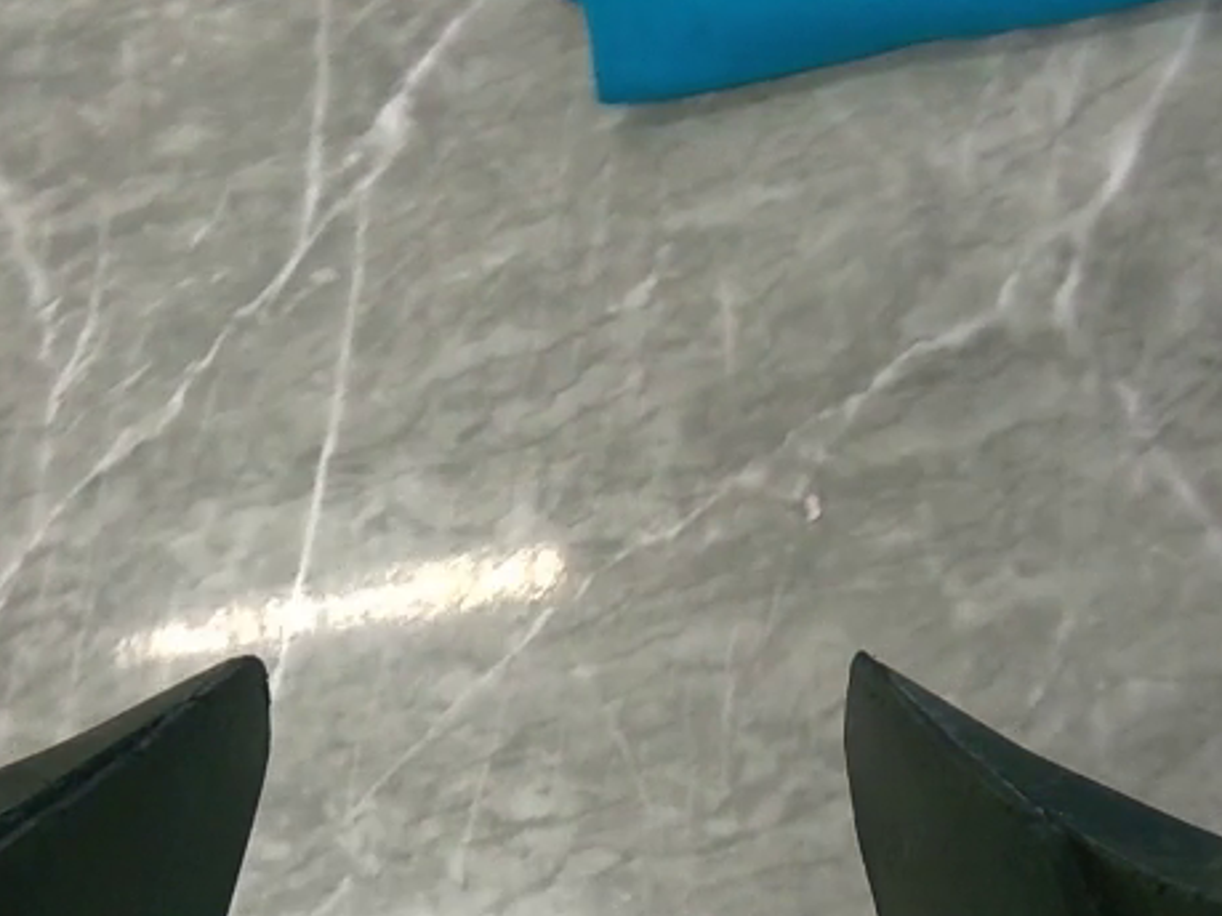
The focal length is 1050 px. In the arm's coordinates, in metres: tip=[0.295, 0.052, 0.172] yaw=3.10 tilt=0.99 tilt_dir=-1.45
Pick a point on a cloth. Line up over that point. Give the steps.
Cloth: pixel (693, 3)
Going straight down, the gripper lands at: (711, 669)
Gap right in the image ≈ 0.001 m
Gap up in the image ≈ 0.186 m
Image right, in the arm's axes = (cos(yaw), sin(yaw)) = (cos(3.10), sin(3.10)) = (-0.999, 0.042)
Image up, in the arm's axes = (-sin(yaw), cos(yaw)) = (-0.042, -0.999)
Move = gap right * image right + gap up * image up = 0.001 * (-0.999, 0.042) + 0.186 * (-0.042, -0.999) = (-0.009, -0.186) m
New position = tip + move = (0.295, 0.052) + (-0.009, -0.186) = (0.286, -0.134) m
Distance to move = sqrt((-0.009)^2 + (-0.186)^2) = 0.186 m
Lined up before the move (within 0.02 m)? 0.186 >= 0.02, so no
